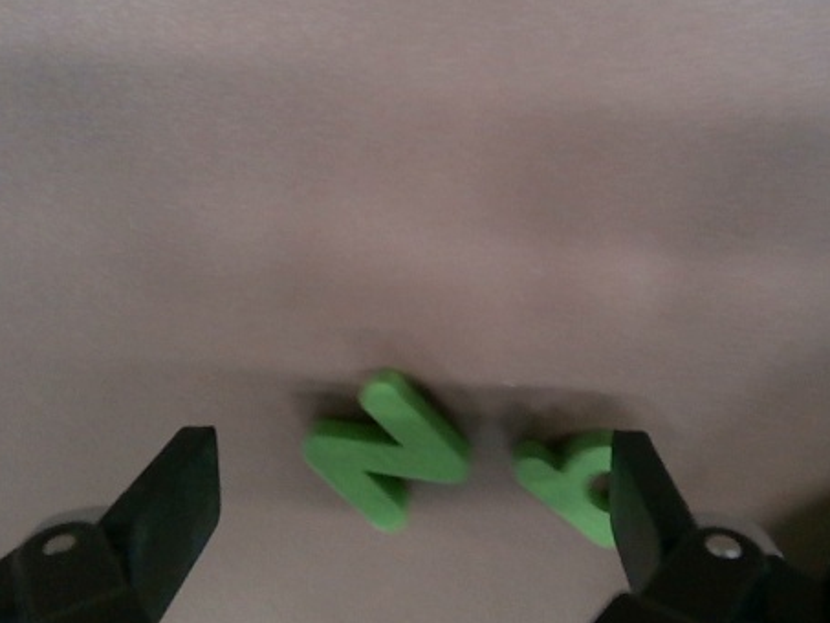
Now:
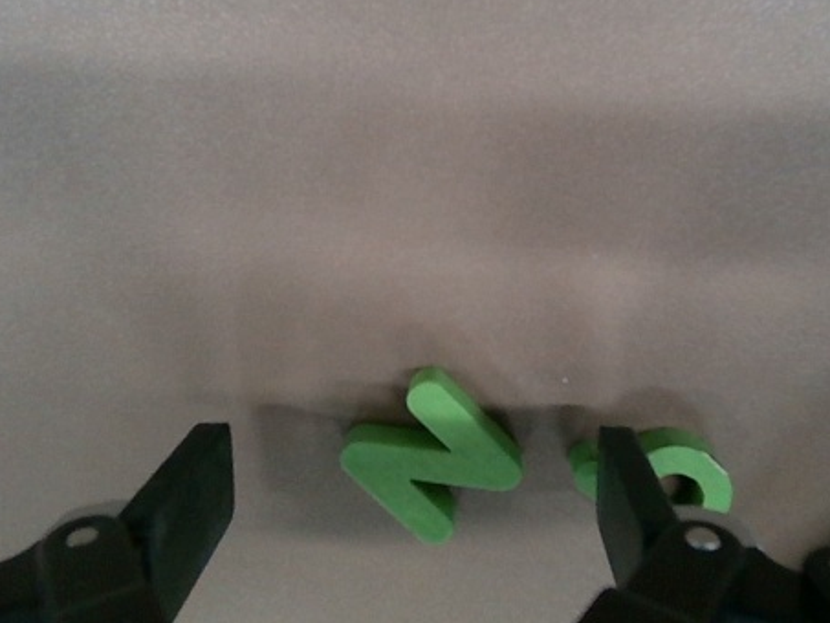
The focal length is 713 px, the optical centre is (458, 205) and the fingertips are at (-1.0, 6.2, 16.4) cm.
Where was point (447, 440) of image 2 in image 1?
[399, 436]
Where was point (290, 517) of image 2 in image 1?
[255, 501]
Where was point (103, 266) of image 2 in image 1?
[95, 251]
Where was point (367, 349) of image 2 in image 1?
[331, 344]
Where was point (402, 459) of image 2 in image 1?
[357, 452]
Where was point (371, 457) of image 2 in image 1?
[330, 449]
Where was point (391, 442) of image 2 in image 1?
[347, 437]
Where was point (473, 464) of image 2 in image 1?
[423, 459]
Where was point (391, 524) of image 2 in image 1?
[346, 509]
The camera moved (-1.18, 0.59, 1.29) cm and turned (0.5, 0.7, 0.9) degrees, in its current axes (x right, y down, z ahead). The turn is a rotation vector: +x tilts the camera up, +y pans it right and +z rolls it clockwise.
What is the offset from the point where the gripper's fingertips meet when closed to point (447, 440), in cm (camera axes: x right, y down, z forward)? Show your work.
Match in image 1: (399, 436)
Lens distortion: small
Corrected for the turn = (399, 436) rotated by (-0.5, -0.7, -0.9) degrees = (394, 444)
Disparity in x = 394 - 447 = -53 px
Pixels from centre = 394 - 458 = -64 px
Depth = (focal length * move right - pixels from centre * move ahead) / disparity = (713 * (-1.18) - (-64) * 1.29) / (-53) = (-841.34 - (-82.56)) / (-53) = -758.78 / (-53) = 14.3 cm
Right of the camera = (x - centre x) * depth / focal length = (447 - 458) * 14.3 / 713 = -0.2 cm
Down from the camera = (y - centre y) * depth / focal length = (440 - 205) * 14.3 / 713 = 4.7 cm
From the fingertips = (right, down, depth) - fingertips = (-0.2, 4.7, 14.3) - (-1.0, 6.2, 16.4) = (0.8, -1.5, -2.1) cm
Between the fingers? maybe
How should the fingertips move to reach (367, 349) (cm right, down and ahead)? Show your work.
Match in image 1: (331, 344)
Lens distortion: small
Corrected for the turn = (331, 344) rotated by (-0.5, -0.7, -0.9) degrees = (324, 353)
Disparity in x = 324 - 367 = -43 px
Pixels from centre = 324 - 458 = -134 px
Depth = (focal length * move right - pixels from centre * move ahead) / disparity = (713 * (-1.18) - (-134) * 1.29) / (-43) = (-841.34 - (-172.86)) / (-43) = -668.48 / (-43) = 15.5 cm
Right of the camera = (x - centre x) * depth / focal length = (367 - 458) * 15.5 / 713 = -2.0 cm
Down from the camera = (y - centre y) * depth / focal length = (349 - 205) * 15.5 / 713 = 3.1 cm
From the fingertips = (right, down, depth) - fingertips = (-2.0, 3.1, 15.5) - (-1.0, 6.2, 16.4) = (-1.0, -3.1, -0.9) cm
Between the fingers? no
